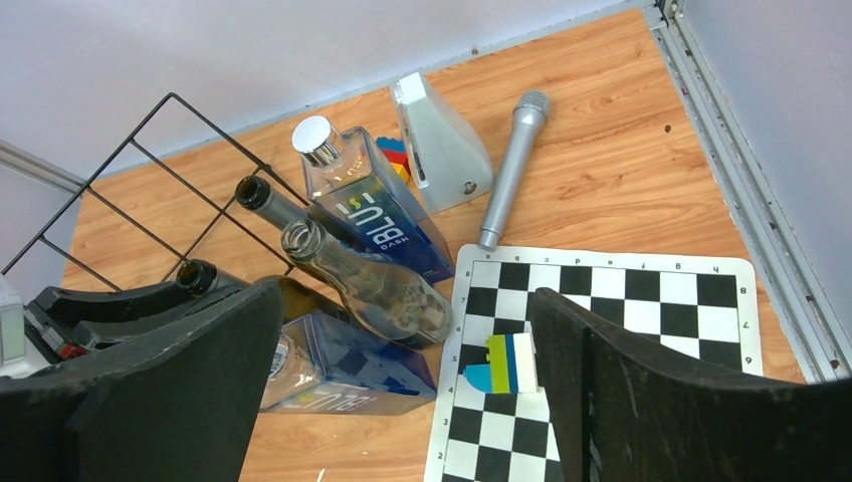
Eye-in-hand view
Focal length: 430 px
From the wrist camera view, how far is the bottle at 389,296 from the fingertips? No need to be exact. 26 centimetres
